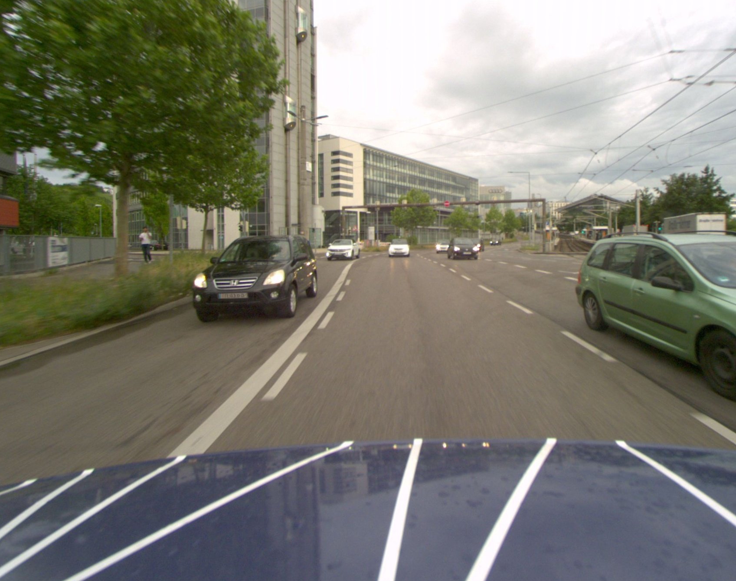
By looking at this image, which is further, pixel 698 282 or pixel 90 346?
pixel 90 346

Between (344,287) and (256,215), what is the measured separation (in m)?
44.9

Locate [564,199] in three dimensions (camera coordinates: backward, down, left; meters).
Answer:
(-48.08, -11.88, -26.00)

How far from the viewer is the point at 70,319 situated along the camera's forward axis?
782cm

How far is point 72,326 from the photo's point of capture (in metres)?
7.46

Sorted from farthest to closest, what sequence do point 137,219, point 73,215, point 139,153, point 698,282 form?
point 137,219 → point 73,215 → point 139,153 → point 698,282

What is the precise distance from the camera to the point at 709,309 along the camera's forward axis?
12.4ft

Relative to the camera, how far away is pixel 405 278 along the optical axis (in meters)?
15.1

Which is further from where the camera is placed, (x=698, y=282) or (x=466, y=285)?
(x=466, y=285)

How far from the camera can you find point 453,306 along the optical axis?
949cm

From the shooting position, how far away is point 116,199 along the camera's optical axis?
36.2ft

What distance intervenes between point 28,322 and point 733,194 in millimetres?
75522

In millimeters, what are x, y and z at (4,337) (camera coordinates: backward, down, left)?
(-6945, 645, 5434)

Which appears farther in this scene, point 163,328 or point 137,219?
point 137,219

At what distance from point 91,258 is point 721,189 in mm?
74711

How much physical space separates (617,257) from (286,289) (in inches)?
226

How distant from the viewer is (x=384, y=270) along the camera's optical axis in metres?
19.1

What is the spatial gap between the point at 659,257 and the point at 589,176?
2121 centimetres

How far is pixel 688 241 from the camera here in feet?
114

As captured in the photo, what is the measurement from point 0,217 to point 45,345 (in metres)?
30.8

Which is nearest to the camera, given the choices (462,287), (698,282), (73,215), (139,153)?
(698,282)

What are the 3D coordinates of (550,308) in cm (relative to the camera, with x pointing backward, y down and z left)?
(-871, 42, -423)

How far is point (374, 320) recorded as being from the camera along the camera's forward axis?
8208 millimetres
